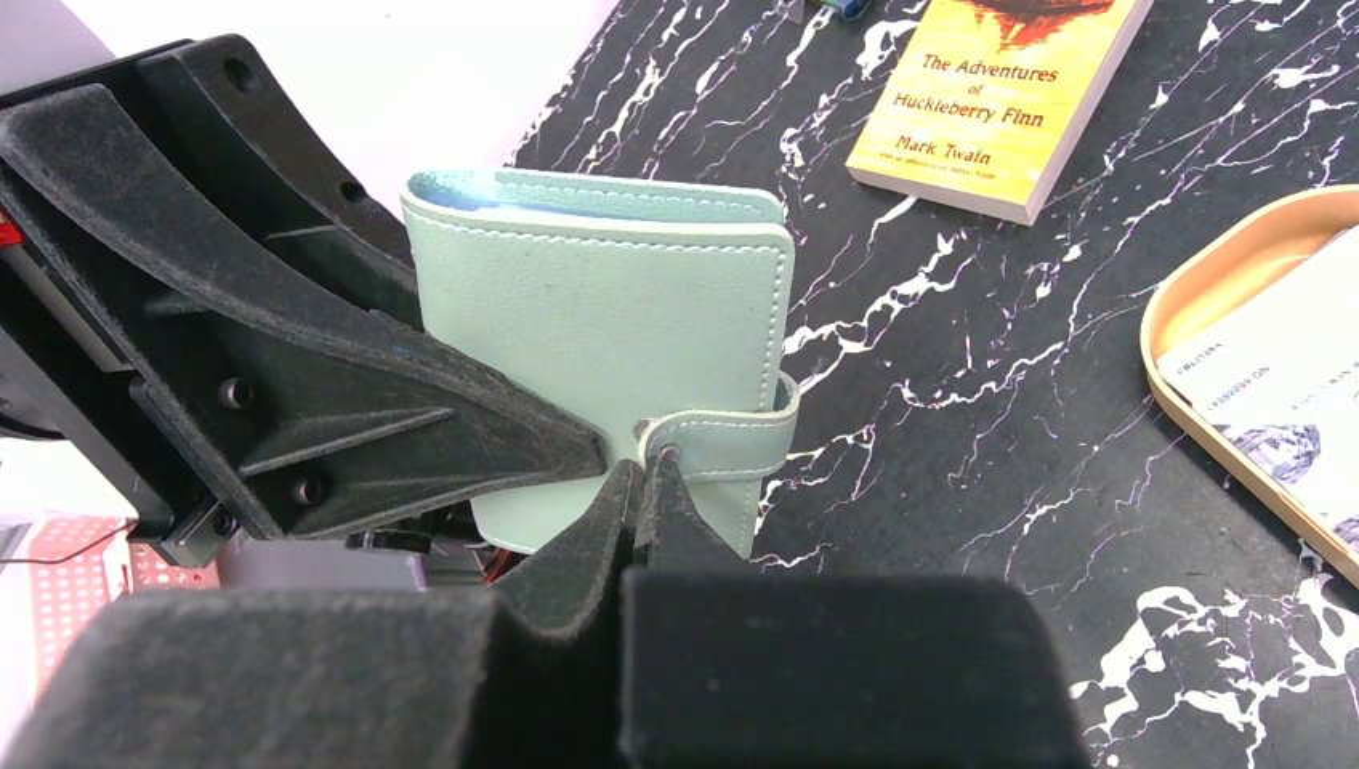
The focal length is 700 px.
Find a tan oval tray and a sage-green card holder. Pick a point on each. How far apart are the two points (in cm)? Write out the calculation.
Tan oval tray: pixel (1286, 231), depth ≈ 26.4 cm
Sage-green card holder: pixel (606, 281), depth ≈ 13.3 cm
Gap across the image ≈ 25.0 cm
Depth gap = 26.4 − 13.3 = 13.1 cm
Straight-line distance = √(gap across the image² + depth gap²) = √(25.0² + 13.1²) = 28.2 cm
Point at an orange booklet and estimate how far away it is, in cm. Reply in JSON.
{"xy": [978, 119], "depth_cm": 35.4}
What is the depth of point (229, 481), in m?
0.149
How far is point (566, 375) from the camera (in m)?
0.149
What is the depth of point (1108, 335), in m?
0.315
